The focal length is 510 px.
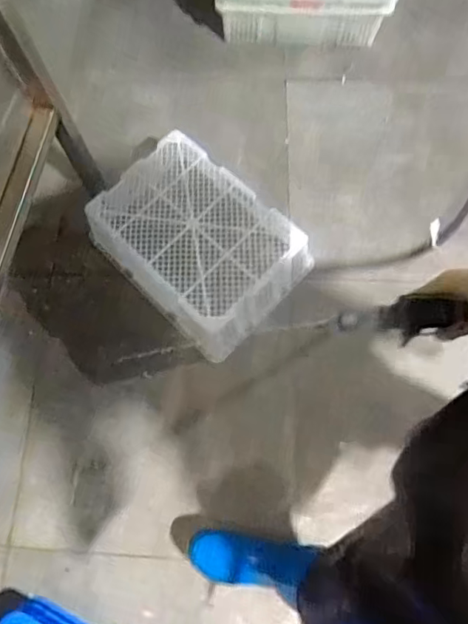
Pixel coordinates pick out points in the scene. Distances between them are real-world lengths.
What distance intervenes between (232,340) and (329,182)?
0.502 m

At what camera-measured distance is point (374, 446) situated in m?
1.142

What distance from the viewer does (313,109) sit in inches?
60.62

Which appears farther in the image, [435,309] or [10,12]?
[10,12]

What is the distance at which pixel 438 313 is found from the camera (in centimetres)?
57.7

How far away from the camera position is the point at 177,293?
107.3 cm

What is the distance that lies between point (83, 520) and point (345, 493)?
21.42 inches

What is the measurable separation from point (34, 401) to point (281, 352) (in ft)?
1.912

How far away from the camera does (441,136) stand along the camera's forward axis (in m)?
1.347

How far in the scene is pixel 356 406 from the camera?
1.168 m

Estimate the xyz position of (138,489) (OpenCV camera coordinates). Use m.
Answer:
(-0.202, 0.364, 1.123)

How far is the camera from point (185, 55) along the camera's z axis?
4.511 feet

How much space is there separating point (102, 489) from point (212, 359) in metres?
0.359

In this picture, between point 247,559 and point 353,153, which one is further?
point 353,153

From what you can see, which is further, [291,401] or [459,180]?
[459,180]

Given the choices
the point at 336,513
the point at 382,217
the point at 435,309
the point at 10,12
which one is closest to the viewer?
the point at 435,309

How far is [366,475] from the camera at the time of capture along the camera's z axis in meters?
1.128

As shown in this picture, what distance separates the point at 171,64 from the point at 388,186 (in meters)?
0.697

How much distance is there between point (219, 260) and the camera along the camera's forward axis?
42.89 inches

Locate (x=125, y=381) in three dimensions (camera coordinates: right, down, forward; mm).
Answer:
(-255, 157, 1211)

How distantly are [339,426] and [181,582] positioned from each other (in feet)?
1.449

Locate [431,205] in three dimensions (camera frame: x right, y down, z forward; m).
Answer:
(0.516, -0.285, 1.355)

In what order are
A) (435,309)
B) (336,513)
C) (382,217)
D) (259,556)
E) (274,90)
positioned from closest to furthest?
(435,309), (259,556), (336,513), (382,217), (274,90)
